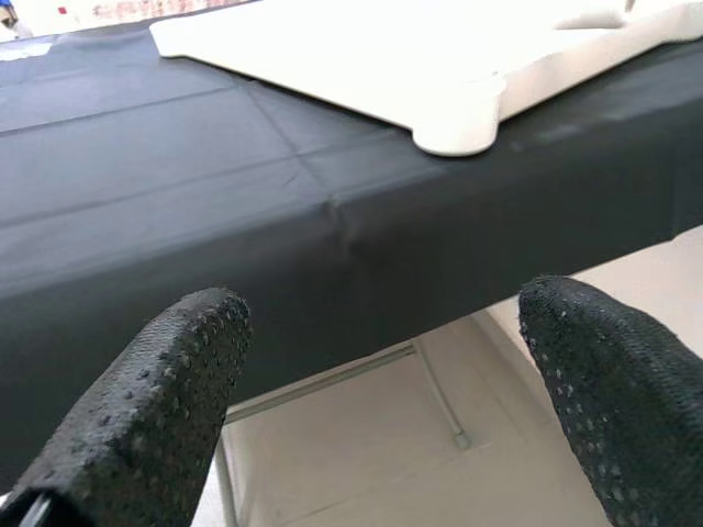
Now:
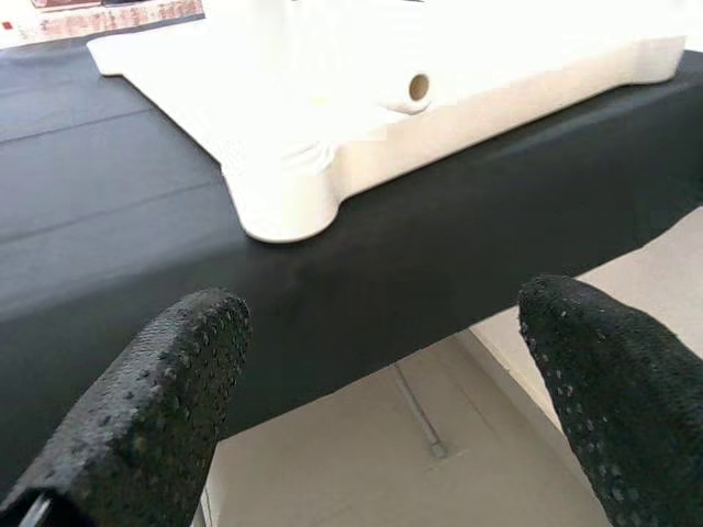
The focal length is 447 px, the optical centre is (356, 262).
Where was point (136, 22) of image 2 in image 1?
[182, 8]
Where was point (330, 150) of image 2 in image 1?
moved
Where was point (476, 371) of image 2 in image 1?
[501, 364]
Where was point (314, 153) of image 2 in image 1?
moved
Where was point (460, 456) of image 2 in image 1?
[482, 446]
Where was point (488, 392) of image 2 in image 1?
[512, 385]
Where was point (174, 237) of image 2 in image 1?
[237, 208]
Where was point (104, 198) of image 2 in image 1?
[170, 171]
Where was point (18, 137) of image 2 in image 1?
[85, 115]
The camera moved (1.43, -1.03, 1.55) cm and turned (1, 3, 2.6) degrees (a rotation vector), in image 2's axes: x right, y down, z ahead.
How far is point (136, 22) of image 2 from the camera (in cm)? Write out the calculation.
Same point in image 1: (182, 8)
Lens distortion: small
With the camera's turn undone = (182, 8) rotated by (-1, -3, -2.6) degrees = (145, 21)
Parallax in x = 145 - 136 = 9 px, too small to triangulate
Depth by eye ≈ 108.2 cm
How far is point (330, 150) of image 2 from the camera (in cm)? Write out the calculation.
Same point in image 1: it moved, so can't triangulate
Depth by eye ≈ 21.0 cm
